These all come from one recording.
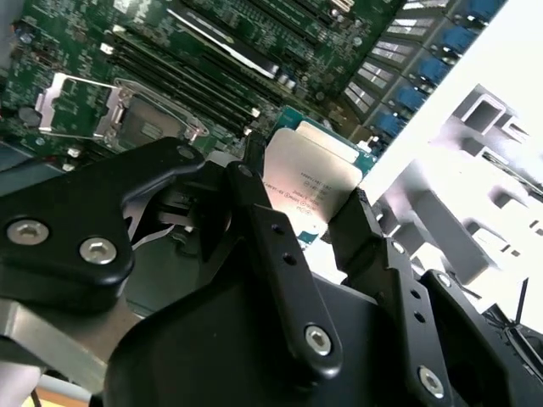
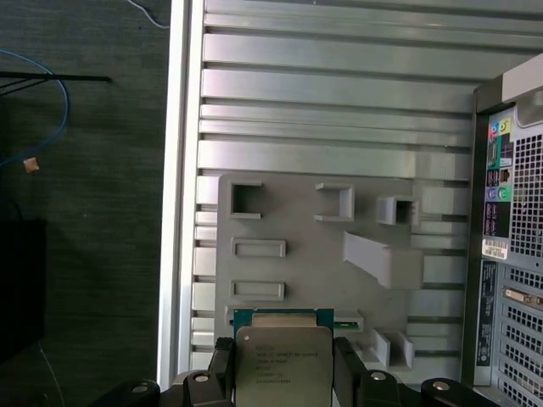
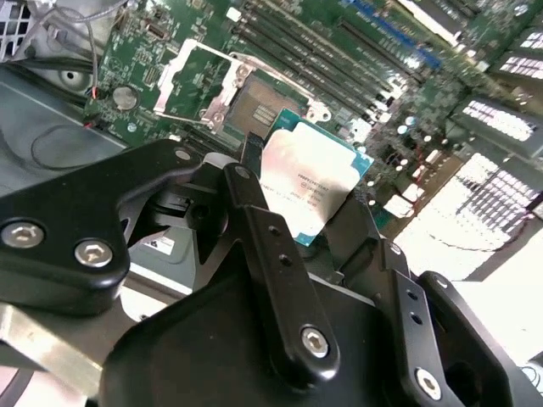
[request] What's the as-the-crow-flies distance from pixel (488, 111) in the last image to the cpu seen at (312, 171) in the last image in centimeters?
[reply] approx. 20.1 cm
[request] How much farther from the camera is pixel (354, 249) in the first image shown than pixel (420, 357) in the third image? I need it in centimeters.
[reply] 5.7 cm
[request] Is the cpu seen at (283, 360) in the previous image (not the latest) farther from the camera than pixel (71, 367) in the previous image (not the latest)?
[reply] no
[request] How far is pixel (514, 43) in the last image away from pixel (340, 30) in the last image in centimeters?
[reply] approx. 14.4 cm
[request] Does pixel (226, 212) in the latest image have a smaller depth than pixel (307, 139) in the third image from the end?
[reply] yes
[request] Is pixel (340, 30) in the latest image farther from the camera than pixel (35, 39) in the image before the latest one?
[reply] no
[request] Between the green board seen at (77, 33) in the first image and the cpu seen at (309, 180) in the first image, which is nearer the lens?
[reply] the cpu
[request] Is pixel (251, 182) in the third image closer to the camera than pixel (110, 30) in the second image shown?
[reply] yes
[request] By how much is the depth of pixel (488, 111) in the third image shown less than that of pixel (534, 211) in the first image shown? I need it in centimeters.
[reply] 14.0 cm
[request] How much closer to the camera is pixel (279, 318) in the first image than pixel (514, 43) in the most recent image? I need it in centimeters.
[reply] 20.8 cm
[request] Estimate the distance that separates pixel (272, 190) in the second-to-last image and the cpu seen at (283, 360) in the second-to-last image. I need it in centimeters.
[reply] approx. 24.3 cm
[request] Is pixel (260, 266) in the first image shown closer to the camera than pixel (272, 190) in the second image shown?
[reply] yes
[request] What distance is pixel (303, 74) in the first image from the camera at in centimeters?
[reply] approx. 32.1 cm
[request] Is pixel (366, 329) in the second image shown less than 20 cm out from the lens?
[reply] no
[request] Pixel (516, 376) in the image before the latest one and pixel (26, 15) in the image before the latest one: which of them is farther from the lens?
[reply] pixel (26, 15) in the image before the latest one
